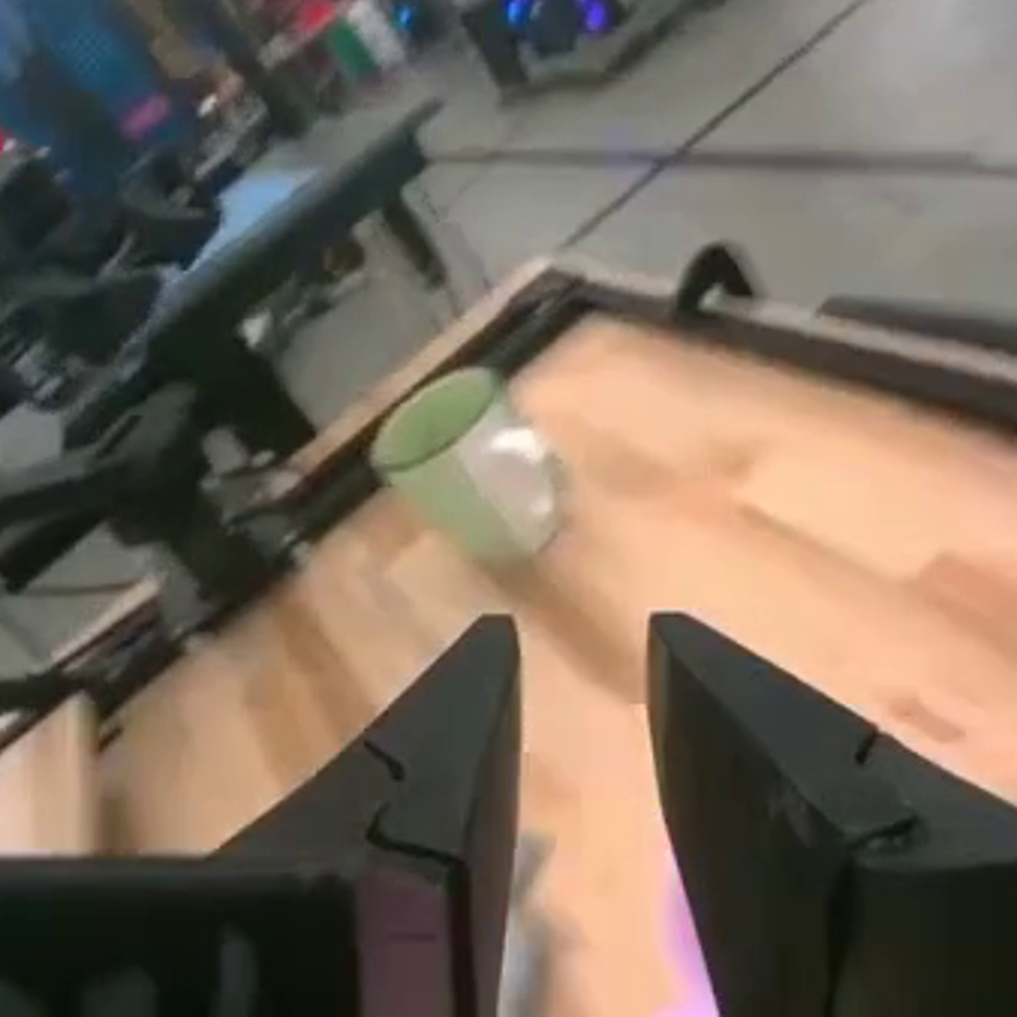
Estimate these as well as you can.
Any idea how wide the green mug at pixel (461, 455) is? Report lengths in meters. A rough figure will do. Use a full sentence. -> A grasp on the green mug at pixel (461, 455) requires a jaw opening of about 0.08 m.
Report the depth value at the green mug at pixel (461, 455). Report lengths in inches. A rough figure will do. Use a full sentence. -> The range from the camera to the green mug at pixel (461, 455) is 22 in.
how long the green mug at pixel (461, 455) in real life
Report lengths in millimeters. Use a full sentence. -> At its longest, the green mug at pixel (461, 455) measures roughly 120 mm.
